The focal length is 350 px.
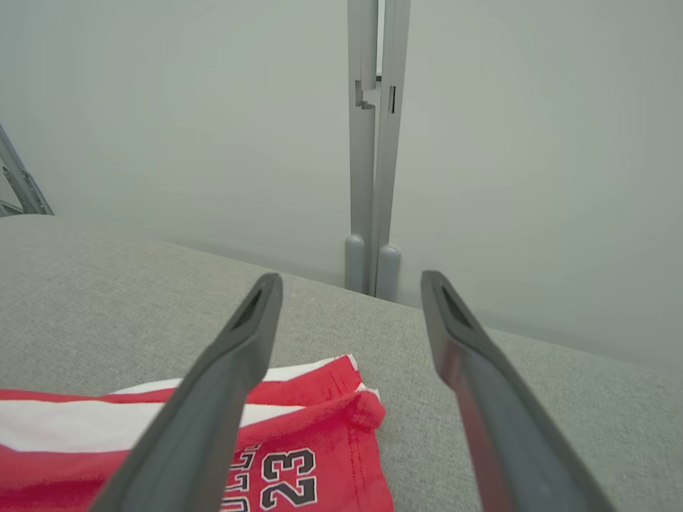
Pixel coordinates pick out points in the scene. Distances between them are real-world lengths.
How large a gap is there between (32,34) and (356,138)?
0.70 meters

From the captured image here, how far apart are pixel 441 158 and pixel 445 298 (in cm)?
44.1

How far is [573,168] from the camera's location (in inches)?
17.24

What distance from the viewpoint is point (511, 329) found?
2.023ft

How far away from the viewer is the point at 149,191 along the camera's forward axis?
803 mm

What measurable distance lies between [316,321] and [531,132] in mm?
353

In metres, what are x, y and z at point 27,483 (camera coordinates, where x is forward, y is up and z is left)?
(0.167, -0.115, 0.159)

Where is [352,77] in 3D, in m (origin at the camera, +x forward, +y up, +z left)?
(0.487, 0.249, -0.016)

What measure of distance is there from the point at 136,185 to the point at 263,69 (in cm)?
47.2

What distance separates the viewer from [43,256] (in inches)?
16.08

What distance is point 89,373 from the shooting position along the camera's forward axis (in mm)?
273

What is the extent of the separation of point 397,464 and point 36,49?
38.35 inches

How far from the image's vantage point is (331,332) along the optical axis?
315 millimetres

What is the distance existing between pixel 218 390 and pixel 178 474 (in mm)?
17

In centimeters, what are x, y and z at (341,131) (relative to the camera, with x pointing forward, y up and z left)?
(54.1, 19.1, 0.0)

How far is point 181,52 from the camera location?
22.25 inches

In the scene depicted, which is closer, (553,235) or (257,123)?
(553,235)

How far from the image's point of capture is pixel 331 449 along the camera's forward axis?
0.22m

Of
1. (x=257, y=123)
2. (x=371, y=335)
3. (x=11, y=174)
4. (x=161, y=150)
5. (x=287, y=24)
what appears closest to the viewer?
(x=371, y=335)

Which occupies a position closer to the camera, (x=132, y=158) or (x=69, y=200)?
(x=132, y=158)

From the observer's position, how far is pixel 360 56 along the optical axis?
18.45 inches

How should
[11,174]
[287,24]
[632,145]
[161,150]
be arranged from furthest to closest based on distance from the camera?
[11,174] → [161,150] → [287,24] → [632,145]

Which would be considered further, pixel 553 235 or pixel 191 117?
pixel 191 117
